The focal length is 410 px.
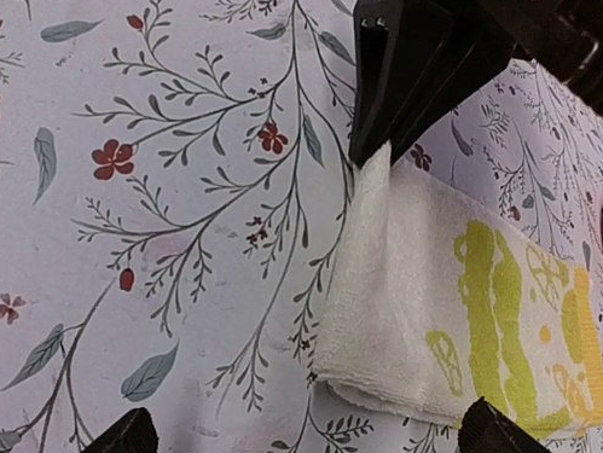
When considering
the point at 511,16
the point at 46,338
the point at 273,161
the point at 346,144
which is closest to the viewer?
the point at 511,16

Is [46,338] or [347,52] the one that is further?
[347,52]

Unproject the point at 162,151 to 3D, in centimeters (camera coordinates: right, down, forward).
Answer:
(-5.7, -3.1, 16.1)

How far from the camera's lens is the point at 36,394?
0.111 metres

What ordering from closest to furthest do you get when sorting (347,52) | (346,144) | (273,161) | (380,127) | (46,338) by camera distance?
(46,338)
(380,127)
(273,161)
(346,144)
(347,52)

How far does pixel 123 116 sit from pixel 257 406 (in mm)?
128

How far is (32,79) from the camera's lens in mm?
142

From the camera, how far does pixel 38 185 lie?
0.434 ft

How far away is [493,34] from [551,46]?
76 millimetres

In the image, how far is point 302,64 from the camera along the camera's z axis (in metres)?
0.215

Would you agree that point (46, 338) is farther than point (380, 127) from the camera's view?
No

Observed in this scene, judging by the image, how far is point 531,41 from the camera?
0.247ft

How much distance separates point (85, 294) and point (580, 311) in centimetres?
30.4

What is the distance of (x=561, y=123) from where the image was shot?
14.89 inches

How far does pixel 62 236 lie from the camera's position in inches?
5.19

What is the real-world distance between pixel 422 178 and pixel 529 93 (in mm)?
245

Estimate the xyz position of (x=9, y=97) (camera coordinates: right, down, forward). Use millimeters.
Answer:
(-121, -53, 135)

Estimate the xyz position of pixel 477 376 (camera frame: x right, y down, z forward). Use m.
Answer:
(0.087, 0.074, 0.181)

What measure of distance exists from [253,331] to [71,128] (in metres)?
0.109

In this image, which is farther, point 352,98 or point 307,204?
point 352,98

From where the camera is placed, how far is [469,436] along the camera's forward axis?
0.295 ft

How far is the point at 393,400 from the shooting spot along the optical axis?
0.505 feet

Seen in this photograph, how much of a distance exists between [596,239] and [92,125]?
41.8 centimetres
